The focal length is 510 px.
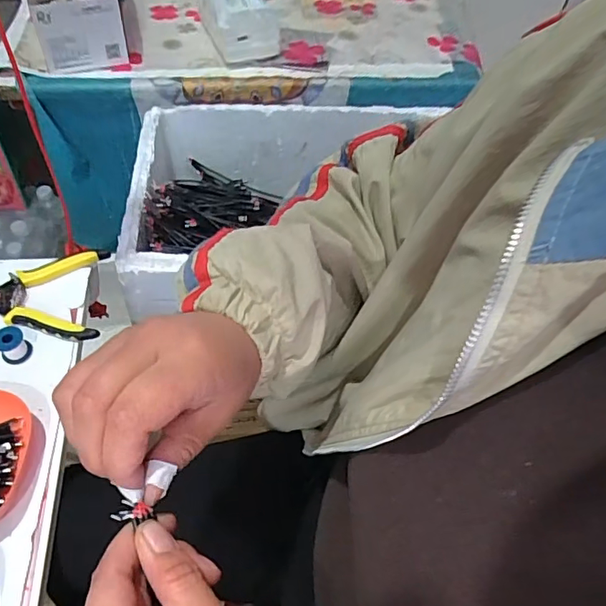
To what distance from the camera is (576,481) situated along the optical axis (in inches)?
7.66

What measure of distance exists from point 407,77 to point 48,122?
1.803ft

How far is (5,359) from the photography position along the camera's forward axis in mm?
468

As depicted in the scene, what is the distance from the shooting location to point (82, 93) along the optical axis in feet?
2.54

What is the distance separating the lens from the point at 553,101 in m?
0.25

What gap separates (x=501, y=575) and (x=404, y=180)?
248 mm

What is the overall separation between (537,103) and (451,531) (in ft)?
0.62

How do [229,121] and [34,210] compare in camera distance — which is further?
[34,210]

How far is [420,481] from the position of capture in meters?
0.25

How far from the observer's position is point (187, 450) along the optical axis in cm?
22.7

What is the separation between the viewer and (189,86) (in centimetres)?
78.4

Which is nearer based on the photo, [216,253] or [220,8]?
[216,253]

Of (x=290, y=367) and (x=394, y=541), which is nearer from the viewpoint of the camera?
(x=394, y=541)

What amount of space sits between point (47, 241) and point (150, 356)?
987 millimetres

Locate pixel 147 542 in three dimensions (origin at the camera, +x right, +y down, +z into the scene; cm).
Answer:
(-6.8, 10.5, 19.9)

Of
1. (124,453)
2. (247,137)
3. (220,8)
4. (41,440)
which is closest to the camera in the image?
(124,453)

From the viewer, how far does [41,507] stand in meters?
0.39

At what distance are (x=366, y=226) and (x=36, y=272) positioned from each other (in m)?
0.37

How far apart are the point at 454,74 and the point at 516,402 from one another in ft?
2.46

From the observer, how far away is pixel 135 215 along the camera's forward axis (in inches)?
25.18

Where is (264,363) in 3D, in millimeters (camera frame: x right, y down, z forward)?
(-23, 36, 280)

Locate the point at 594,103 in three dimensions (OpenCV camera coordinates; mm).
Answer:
(109, -73, 228)

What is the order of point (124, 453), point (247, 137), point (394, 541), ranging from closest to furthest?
point (124, 453), point (394, 541), point (247, 137)
